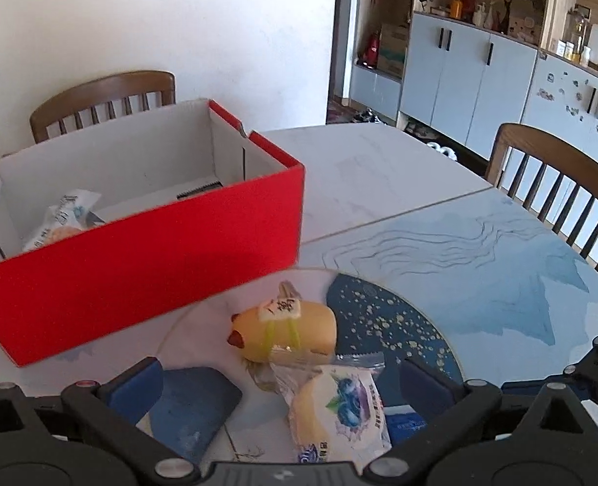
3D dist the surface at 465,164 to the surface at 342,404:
242.7 centimeters
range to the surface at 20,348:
22.0 centimeters
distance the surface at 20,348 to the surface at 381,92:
290.7 centimeters
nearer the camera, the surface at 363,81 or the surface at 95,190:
The surface at 95,190
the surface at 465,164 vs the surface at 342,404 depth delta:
207.0 centimeters
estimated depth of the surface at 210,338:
27.9 centimeters
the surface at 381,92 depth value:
267.8 centimeters
